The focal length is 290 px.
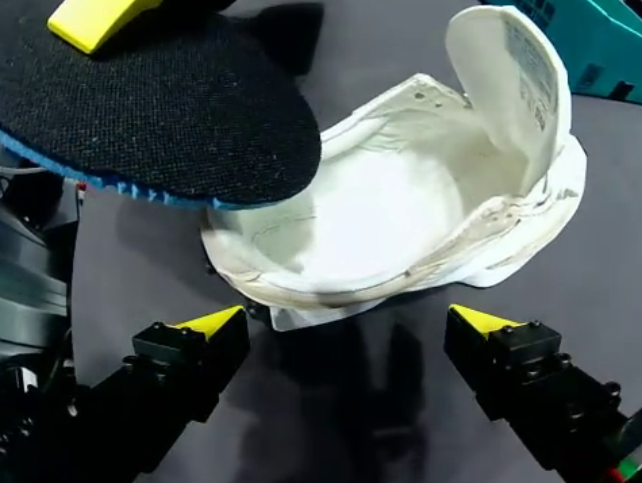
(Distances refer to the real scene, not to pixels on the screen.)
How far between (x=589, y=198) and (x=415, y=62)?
0.25 meters

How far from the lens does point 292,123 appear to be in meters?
0.09

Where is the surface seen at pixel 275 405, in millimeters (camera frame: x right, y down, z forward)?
(-35, 118, 180)

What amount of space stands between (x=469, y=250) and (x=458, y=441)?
0.518ft

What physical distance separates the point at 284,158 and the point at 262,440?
19.7cm

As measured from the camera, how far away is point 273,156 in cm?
8.2

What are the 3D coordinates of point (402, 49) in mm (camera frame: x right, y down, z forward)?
(94, -227, 276)

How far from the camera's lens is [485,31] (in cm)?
7.2

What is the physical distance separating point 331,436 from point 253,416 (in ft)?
0.19

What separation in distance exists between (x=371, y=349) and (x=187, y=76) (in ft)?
0.61

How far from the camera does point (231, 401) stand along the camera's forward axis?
183 millimetres

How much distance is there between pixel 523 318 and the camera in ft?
0.58

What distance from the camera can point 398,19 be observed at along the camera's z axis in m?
0.30

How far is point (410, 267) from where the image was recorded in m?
0.11

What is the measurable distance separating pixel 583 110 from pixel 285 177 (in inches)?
16.25

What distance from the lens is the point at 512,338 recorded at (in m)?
0.07

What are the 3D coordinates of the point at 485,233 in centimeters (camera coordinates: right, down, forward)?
(6.6, -0.2, 10.2)

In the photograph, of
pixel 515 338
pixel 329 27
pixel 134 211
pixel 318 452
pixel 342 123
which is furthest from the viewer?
pixel 329 27

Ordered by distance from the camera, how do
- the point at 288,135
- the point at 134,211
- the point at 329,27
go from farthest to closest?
the point at 329,27
the point at 134,211
the point at 288,135

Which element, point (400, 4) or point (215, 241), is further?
point (400, 4)

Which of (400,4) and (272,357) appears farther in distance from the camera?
(400,4)

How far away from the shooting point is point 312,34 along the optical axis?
298mm

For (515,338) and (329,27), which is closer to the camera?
(515,338)
